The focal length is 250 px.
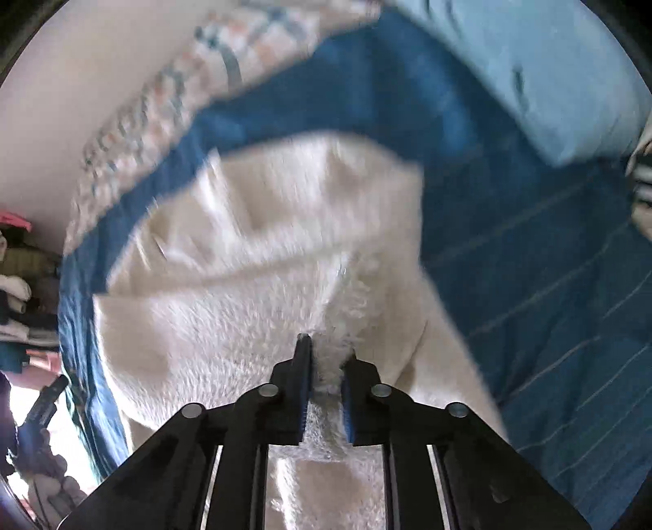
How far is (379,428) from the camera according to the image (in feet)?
0.216

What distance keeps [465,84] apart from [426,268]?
25.1 cm

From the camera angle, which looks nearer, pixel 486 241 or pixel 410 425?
pixel 410 425

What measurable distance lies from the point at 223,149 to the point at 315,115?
5.77 inches

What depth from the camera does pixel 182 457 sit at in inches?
1.90

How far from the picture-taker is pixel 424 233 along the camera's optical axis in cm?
20.4

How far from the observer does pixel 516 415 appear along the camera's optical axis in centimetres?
14.6

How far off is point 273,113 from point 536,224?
35.5 centimetres

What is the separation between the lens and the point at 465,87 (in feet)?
0.674

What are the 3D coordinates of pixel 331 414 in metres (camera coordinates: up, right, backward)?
(-0.063, 0.003, -0.104)

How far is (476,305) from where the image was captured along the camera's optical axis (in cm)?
18.1

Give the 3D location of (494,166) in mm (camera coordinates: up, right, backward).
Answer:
(114, 174, -195)

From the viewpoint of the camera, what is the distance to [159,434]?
0.179ft

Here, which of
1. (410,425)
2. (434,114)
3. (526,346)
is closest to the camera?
(410,425)

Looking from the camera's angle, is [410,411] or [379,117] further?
[379,117]

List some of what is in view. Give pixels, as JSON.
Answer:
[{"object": "light blue pillow", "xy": [549, 73]}, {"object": "cream fleece garment", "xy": [261, 244]}, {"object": "blue striped bedspread", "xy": [529, 244]}]

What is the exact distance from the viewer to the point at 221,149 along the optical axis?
318 mm

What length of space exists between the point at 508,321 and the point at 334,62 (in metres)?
0.405
